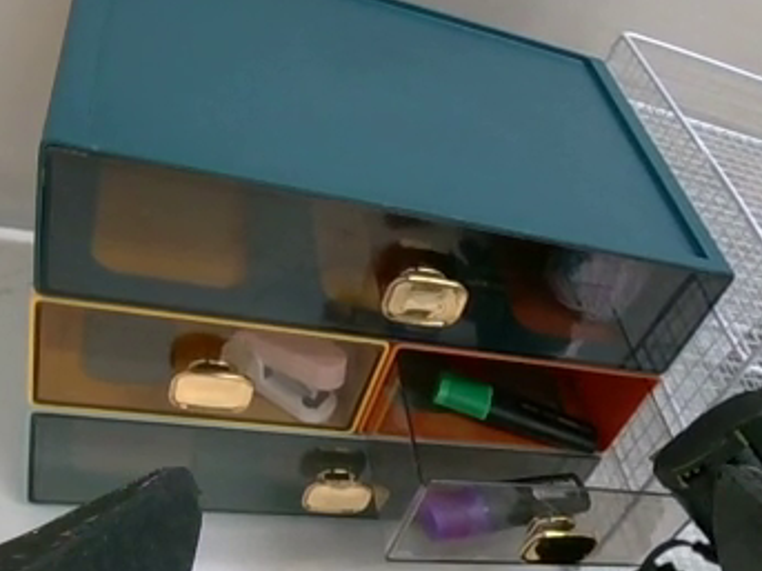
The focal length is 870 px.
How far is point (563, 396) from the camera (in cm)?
54.1
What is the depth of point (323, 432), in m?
0.468
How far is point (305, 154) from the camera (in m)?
0.381
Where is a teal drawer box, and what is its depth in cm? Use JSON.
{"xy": [283, 145], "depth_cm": 37.9}
